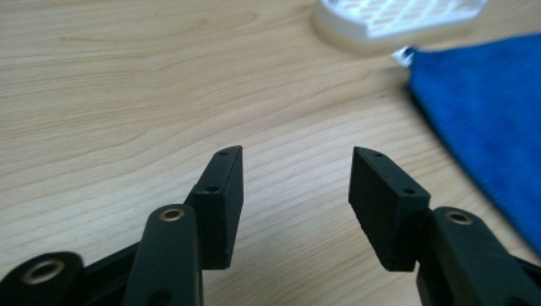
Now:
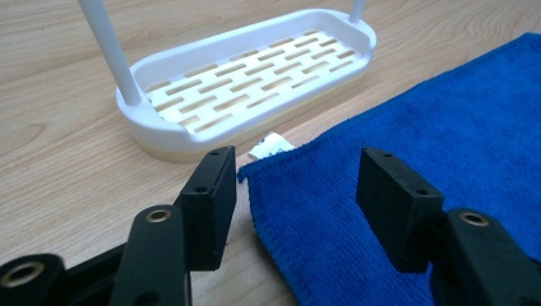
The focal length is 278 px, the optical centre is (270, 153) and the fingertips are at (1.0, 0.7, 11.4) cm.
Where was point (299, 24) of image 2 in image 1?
out of view
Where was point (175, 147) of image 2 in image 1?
[353, 37]
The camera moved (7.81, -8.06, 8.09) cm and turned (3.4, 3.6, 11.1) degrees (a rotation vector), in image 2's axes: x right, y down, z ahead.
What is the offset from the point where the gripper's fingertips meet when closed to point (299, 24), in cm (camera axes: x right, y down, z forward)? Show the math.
Same point in image 1: out of view, so can't triangulate
Depth ≈ 20.2 cm
Right of the camera = (x − centre x) × depth / focal length = (299 − 270) × 20.2 / 278 = 2.1 cm
Down from the camera = (y − centre y) × depth / focal length = (24 − 153) × 20.2 / 278 = -9.4 cm
Offset = (right, down, depth) − fingertips = (2.1, -9.4, 20.2) − (1.0, 0.7, 11.4) = (1.1, -10.1, 8.8) cm
Would closing now pinch that exact spot? no
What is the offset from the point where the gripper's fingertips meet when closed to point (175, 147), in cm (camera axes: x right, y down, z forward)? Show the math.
Same point in image 1: (353, 37)
Lens distortion: small
Without the rotation = (353, 37) rotated by (-3.4, -3.6, -11.1) degrees = (311, 46)
Parallax in x = 311 − 175 = 136 px
Pixels from centre = 311 − 270 = 41 px
Depth = (focal length × move right − pixels from centre × move ahead) / parallax = (278 × 7.81 − 41 × 8.09) / 136 = (2171.18 − 331.69) / 136 = 1839.49 / 136 = 13.5 cm
Right of the camera = (x − centre x) × depth / focal length = (175 − 270) × 13.5 / 278 = -4.6 cm
Down from the camera = (y − centre y) × depth / focal length = (147 − 153) × 13.5 / 278 = -0.3 cm
Offset = (right, down, depth) − fingertips = (-4.6, -0.3, 13.5) − (1.0, 0.7, 11.4) = (-5.6, -1.0, 2.1) cm
Would closing now pinch that exact spot? no
